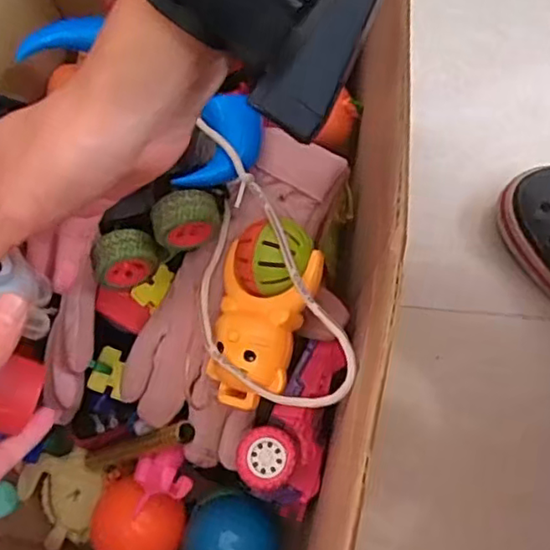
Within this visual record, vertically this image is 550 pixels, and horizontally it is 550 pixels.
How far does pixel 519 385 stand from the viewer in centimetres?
49.9

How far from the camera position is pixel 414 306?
512mm

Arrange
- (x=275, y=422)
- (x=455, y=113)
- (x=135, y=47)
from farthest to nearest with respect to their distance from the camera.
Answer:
(x=455, y=113), (x=275, y=422), (x=135, y=47)

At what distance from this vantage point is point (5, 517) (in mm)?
476

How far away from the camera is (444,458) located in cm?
49.7

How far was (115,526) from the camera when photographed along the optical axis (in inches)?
16.58

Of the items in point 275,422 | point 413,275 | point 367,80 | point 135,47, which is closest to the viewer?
point 135,47

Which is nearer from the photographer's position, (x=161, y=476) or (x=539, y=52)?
(x=161, y=476)

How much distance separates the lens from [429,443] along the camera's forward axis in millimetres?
500

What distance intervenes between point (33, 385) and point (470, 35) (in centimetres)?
49.6

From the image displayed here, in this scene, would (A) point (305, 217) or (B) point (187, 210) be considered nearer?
(B) point (187, 210)

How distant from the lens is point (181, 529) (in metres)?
0.420

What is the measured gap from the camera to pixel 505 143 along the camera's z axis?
0.554 m

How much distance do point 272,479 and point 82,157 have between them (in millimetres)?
210

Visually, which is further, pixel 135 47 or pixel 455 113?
pixel 455 113

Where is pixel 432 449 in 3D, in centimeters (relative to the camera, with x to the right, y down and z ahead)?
(12.8, 14.2, 49.9)

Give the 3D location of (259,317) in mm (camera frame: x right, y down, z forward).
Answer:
(-9, 24, 352)

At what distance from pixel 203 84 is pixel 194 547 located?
309 millimetres

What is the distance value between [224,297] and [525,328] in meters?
0.277

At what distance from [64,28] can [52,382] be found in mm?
242

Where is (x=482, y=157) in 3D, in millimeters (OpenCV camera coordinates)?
(187, -105, 548)

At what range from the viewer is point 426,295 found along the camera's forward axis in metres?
0.513

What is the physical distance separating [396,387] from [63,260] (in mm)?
295
